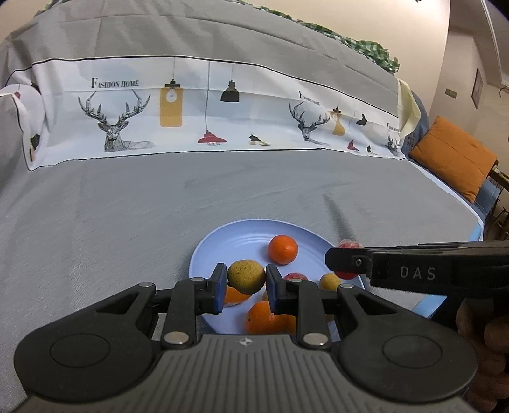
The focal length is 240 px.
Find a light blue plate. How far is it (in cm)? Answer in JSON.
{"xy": [246, 238], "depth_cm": 30.6}
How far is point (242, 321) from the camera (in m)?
0.21
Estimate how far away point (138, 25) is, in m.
0.42
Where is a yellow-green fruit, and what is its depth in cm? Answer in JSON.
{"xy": [246, 274], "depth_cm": 14.1}
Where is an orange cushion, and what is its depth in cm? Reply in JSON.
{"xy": [439, 144], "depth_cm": 108.2}
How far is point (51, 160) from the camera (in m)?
0.37
